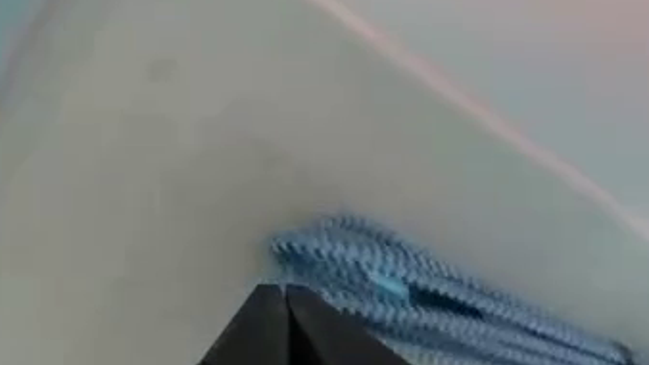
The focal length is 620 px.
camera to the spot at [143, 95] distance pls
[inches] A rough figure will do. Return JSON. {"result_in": 5}
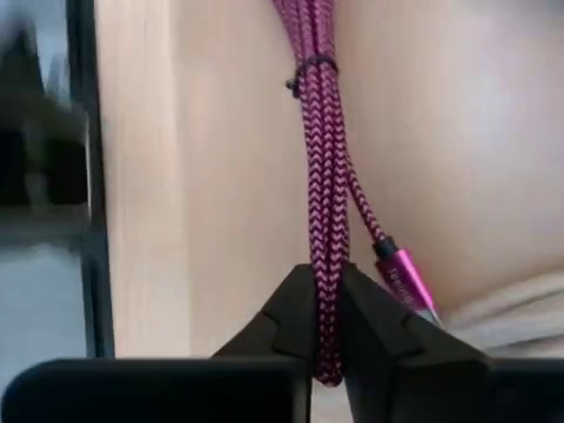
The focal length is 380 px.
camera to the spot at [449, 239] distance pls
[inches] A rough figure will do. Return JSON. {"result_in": 4}
